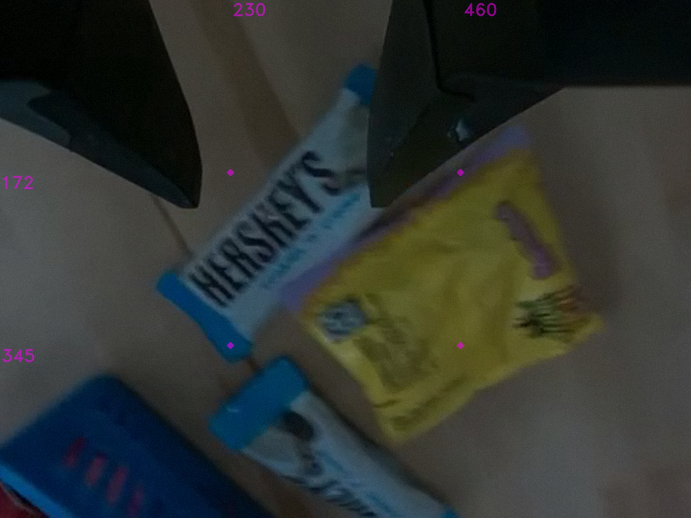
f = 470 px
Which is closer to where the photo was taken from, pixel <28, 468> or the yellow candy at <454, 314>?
Pixel <28, 468>.

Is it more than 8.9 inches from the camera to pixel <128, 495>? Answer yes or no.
No.

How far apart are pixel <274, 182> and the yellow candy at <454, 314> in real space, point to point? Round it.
2 inches.

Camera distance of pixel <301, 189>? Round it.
5 inches.

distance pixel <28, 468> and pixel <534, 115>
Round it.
6 inches.

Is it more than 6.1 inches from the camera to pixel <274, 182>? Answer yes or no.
No.

